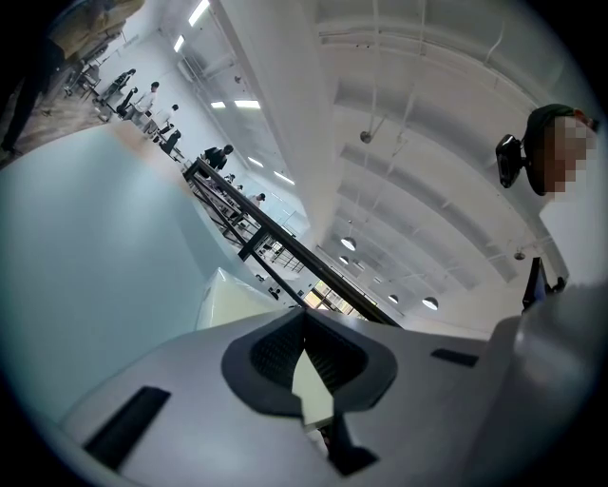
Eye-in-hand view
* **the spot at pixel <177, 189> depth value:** 26 inches
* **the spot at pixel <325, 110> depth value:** 80 inches
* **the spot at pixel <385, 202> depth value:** 131 inches
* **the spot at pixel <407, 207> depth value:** 115 inches
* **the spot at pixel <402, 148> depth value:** 77 inches
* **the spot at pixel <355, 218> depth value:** 183 inches
